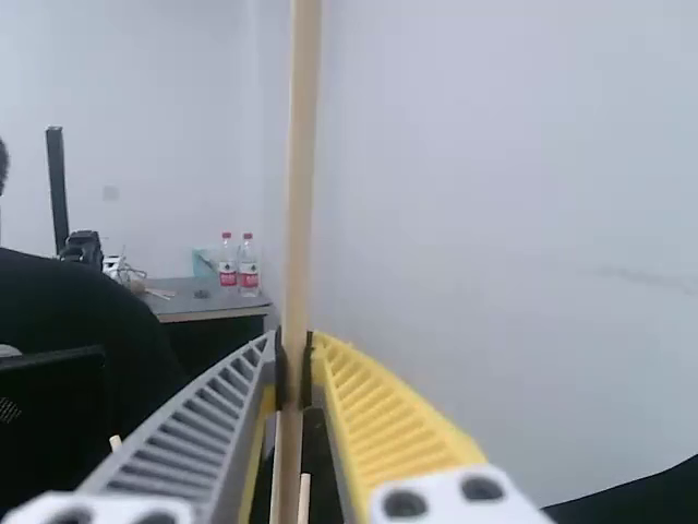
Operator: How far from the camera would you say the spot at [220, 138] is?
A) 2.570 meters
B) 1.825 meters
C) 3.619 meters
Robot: B)
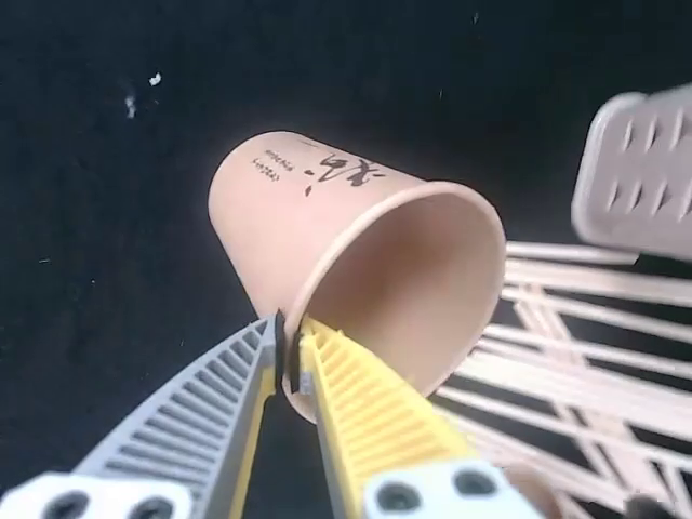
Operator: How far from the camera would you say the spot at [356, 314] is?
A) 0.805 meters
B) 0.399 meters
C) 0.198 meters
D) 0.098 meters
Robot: C)
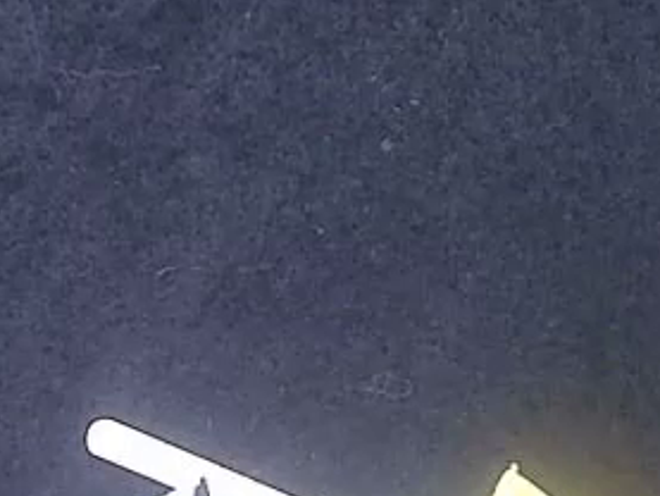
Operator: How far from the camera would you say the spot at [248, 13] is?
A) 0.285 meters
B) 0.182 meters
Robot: B)
